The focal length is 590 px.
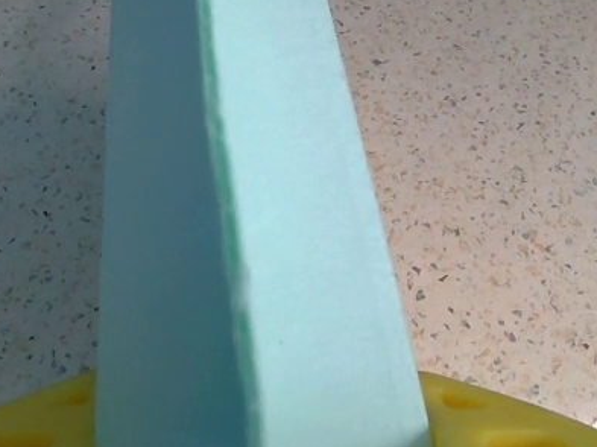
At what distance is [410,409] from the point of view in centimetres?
7.4

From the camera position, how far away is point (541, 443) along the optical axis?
0.074 metres

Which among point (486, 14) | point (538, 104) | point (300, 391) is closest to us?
point (300, 391)

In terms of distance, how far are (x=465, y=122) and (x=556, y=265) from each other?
0.231ft

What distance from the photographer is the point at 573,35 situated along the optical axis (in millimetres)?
296

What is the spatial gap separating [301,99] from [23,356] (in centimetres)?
14.3

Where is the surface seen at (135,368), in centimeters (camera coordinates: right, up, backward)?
(-2.0, -1.7, -7.1)

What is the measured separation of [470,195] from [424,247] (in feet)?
0.106

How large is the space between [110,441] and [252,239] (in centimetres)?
3.1

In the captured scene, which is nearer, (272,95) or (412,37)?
(272,95)

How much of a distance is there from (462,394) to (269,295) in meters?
0.031

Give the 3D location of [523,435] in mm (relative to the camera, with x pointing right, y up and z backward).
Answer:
(27, -25, -73)

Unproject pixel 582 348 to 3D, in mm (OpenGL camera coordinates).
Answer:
(101, -44, -219)

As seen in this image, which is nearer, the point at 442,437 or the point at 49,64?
the point at 442,437

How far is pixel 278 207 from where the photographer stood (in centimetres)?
8.4

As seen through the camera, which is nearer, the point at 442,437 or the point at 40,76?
the point at 442,437

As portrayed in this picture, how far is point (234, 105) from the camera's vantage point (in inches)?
3.61

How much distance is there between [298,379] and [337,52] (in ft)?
0.190

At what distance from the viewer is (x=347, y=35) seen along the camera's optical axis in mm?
274

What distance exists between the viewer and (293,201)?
85 millimetres

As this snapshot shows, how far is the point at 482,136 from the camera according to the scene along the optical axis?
0.258m

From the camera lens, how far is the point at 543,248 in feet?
0.775

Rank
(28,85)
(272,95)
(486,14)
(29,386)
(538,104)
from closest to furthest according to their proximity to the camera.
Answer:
1. (272,95)
2. (29,386)
3. (28,85)
4. (538,104)
5. (486,14)
